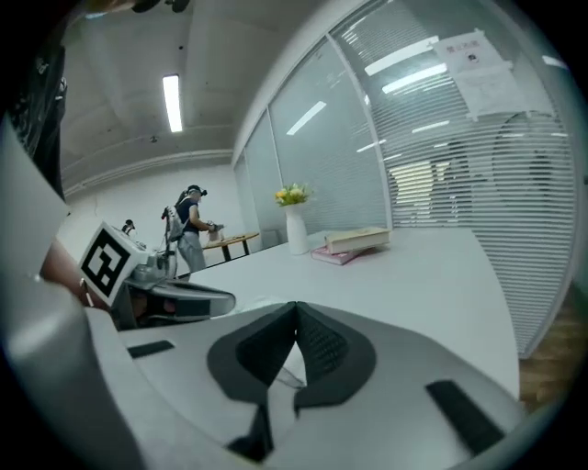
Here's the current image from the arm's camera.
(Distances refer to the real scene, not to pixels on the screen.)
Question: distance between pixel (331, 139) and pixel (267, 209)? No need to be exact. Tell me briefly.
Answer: roughly 144cm

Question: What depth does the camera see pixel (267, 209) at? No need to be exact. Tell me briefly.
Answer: About 212cm.

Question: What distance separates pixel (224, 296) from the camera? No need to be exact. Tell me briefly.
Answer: The camera is 16cm from pixel (224, 296).

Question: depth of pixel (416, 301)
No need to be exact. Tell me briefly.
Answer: About 20cm from the camera.

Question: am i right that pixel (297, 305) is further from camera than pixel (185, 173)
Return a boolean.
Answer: False

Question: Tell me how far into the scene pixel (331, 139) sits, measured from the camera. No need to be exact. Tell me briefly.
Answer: That's 91cm.

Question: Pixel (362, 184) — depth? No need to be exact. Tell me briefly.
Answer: Its depth is about 83cm.

